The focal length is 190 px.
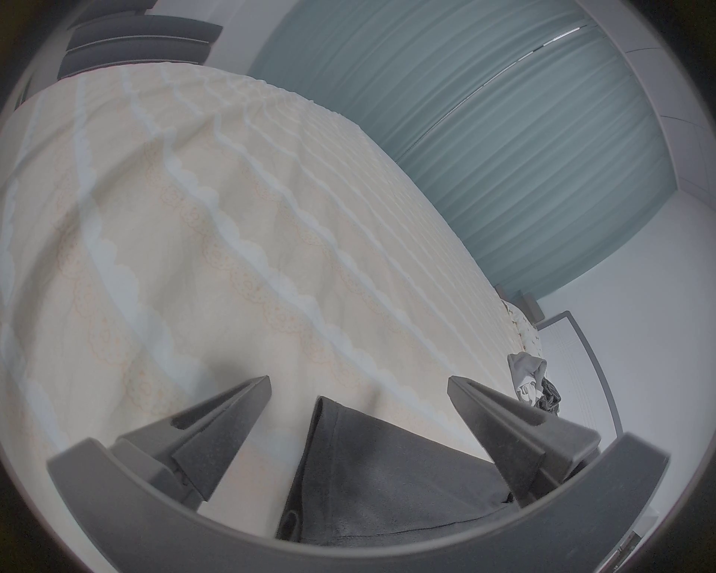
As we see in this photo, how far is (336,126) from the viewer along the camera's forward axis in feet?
1.729

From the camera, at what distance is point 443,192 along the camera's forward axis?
4.070 ft

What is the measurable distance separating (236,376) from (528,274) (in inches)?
79.10

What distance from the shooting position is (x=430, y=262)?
375 millimetres

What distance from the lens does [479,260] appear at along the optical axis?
1.423 meters

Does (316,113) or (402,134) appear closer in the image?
(316,113)

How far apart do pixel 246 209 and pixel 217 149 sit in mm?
89

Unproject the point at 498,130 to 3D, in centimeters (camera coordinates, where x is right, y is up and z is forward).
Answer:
(94.3, 104.2, 87.6)

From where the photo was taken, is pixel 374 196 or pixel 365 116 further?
pixel 365 116

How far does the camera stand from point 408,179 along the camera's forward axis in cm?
88.2

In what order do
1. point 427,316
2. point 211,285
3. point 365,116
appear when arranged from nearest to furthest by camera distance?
point 211,285 < point 427,316 < point 365,116

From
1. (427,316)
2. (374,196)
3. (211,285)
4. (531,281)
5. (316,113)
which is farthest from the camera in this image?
(531,281)

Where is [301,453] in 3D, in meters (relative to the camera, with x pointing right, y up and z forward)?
(-0.030, -0.089, 0.081)

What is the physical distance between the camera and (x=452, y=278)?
439 millimetres

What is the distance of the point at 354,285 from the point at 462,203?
1.442 meters

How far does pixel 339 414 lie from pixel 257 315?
0.079 metres

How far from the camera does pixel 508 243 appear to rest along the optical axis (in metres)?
1.267

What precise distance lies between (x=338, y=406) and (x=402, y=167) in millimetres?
1499

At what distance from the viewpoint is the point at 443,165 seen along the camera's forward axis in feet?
3.736

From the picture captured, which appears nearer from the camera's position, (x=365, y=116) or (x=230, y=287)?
(x=230, y=287)

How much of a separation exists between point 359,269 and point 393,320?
63mm

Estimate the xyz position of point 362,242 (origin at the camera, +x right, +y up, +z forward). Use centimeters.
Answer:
(0.7, 5.4, 23.2)

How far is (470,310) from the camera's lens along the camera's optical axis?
431mm
